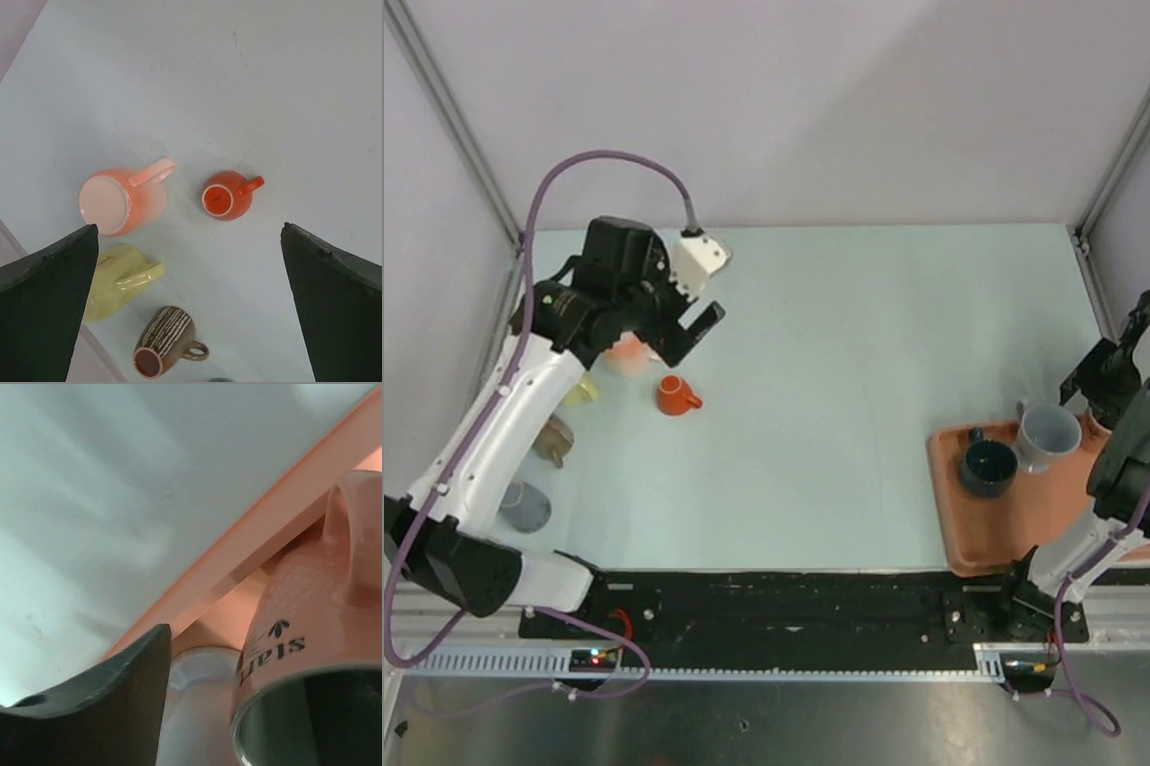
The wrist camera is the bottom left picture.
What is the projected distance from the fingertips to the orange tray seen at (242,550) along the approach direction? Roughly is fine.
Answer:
Approximately 3 centimeters.
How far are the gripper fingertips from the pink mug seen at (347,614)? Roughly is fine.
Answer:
About 6 centimeters straight-line.
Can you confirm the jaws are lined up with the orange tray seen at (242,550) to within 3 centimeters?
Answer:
yes
